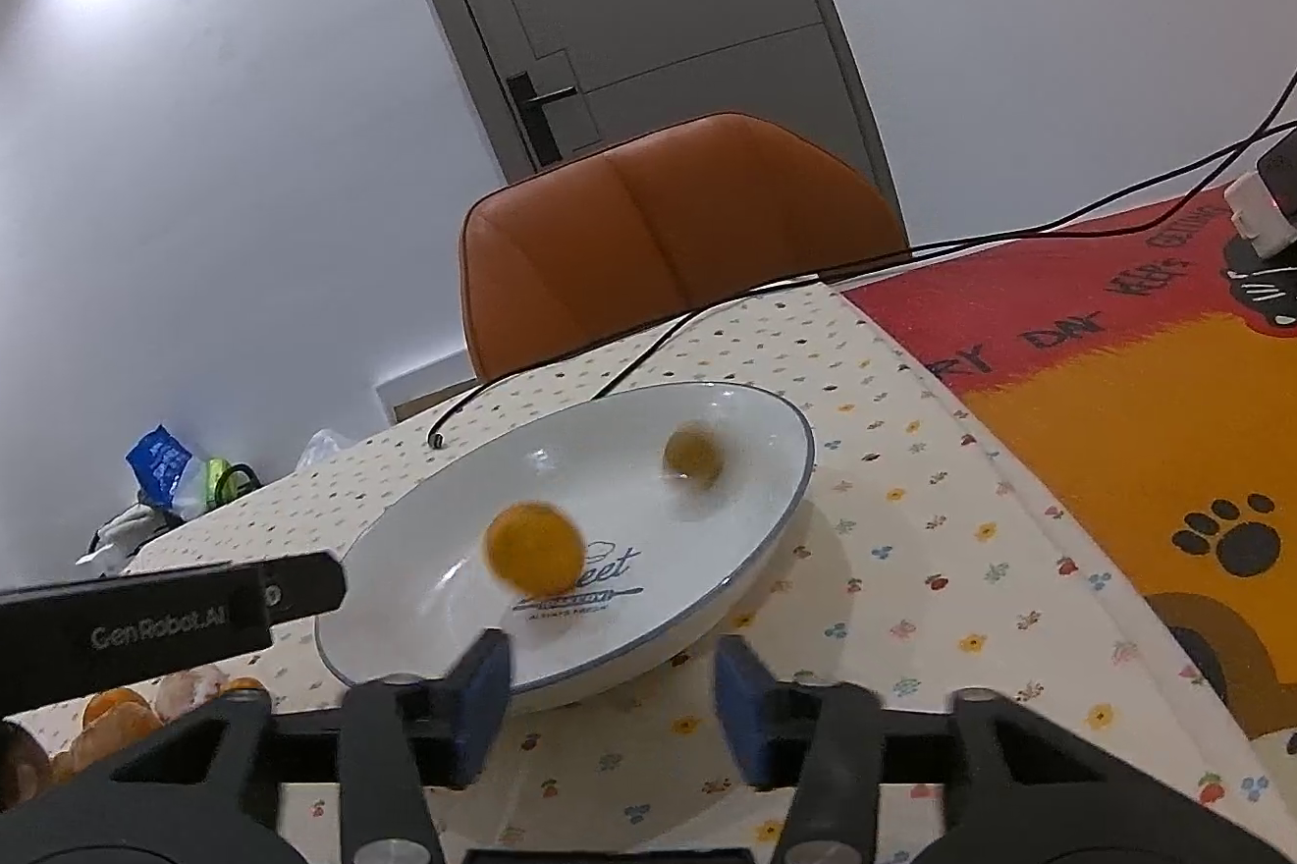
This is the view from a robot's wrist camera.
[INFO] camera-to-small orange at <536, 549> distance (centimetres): 27.7
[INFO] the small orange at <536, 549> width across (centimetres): 4.0
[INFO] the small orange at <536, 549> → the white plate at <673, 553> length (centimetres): 5.4
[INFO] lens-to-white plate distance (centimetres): 28.7
